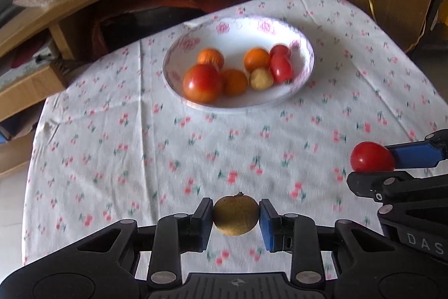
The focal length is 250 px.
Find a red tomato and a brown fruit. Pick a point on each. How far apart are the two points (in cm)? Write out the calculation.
Red tomato: pixel (371, 156), depth ~ 15.3 cm
Brown fruit: pixel (236, 214), depth ~ 14.2 cm
Gap across the image ~ 10.0 cm
Depth gap = 15.3 - 14.2 = 1.1 cm
Straight-line distance = sqrt(gap across the image**2 + depth gap**2) = sqrt(10.0**2 + 1.1**2) = 10.1 cm
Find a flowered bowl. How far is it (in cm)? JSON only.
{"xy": [300, 37], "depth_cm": 29.1}
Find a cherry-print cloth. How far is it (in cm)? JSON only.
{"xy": [139, 156], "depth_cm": 25.5}
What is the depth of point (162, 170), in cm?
24.4
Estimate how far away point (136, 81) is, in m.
0.32
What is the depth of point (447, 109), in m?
0.25
